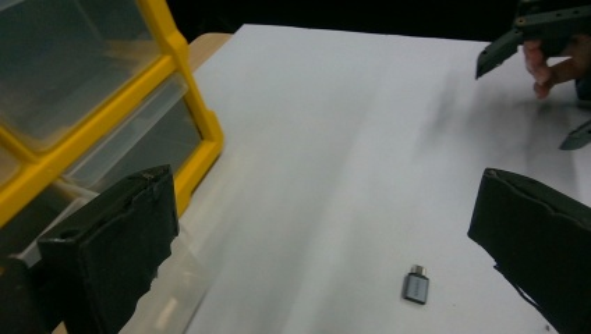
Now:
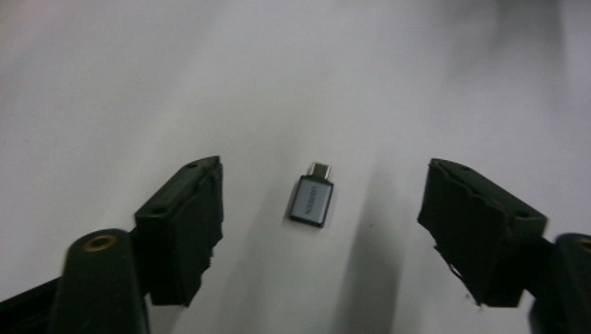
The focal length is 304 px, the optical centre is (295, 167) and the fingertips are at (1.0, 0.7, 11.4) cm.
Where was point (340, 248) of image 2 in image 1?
[437, 318]
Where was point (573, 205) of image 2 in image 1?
out of view
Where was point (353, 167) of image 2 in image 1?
[439, 268]
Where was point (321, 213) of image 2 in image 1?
[423, 296]
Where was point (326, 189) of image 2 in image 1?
[424, 282]
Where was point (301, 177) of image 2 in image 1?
[409, 274]
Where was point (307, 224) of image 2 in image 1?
[415, 302]
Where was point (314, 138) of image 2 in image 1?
[411, 249]
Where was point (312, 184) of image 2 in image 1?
[416, 278]
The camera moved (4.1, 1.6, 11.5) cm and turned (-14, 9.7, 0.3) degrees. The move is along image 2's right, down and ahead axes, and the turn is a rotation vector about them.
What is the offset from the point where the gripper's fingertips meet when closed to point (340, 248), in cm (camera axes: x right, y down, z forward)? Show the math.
In image 1: (437, 318)
Lens distortion: small, but the shift is too small to rely on once the turn is undone
Depth ≈ 11.9 cm
Right of the camera = (x − centre x) × depth ÷ focal length = (340 − 295) × 11.9 ÷ 304 = 1.8 cm
Down from the camera = (y − centre y) × depth ÷ focal length = (248 − 167) × 11.9 ÷ 304 = 3.2 cm
Offset = (right, down, depth) − fingertips = (1.8, 3.2, 11.9) − (1.0, 0.7, 11.4) = (0.8, 2.5, 0.5) cm
If I closed now, would that point be between the fingertips? no
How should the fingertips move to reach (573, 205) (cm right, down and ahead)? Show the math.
In image 1: out of view, so can't triangulate
Depth ≈ 13.0 cm
Right of the camera = (x − centre x) × depth ÷ focal length = (573 − 295) × 13.0 ÷ 304 = 11.9 cm
Down from the camera = (y − centre y) × depth ÷ focal length = (205 − 167) × 13.0 ÷ 304 = 1.6 cm
Offset = (right, down, depth) − fingertips = (11.9, 1.6, 13.0) − (1.0, 0.7, 11.4) = (10.9, 0.9, 1.6) cm
If I closed now, would that point be between the fingertips? no
